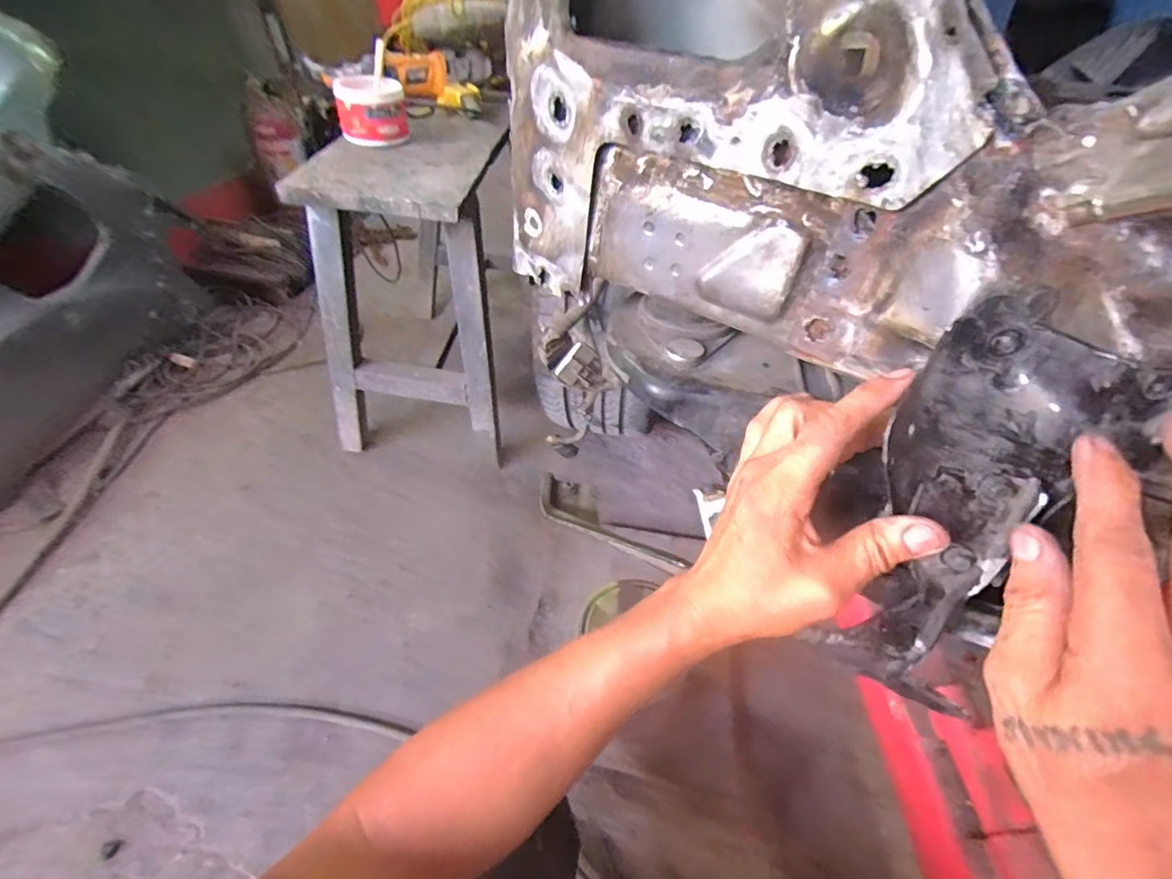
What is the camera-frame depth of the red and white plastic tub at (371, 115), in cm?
86.4
